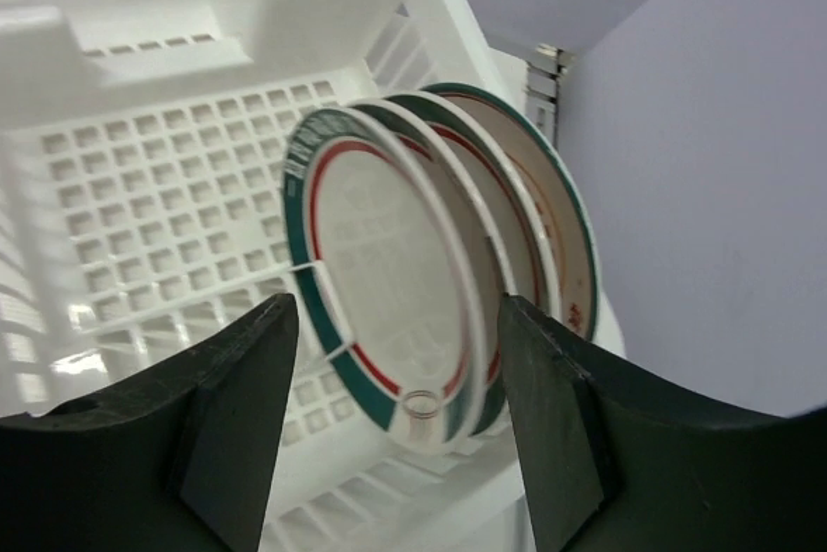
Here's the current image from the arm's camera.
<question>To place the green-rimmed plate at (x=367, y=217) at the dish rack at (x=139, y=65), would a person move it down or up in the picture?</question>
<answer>Up.</answer>
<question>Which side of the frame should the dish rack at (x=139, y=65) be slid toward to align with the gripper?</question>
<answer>Right.</answer>
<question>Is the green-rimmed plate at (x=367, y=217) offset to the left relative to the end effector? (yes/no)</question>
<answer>Yes.</answer>
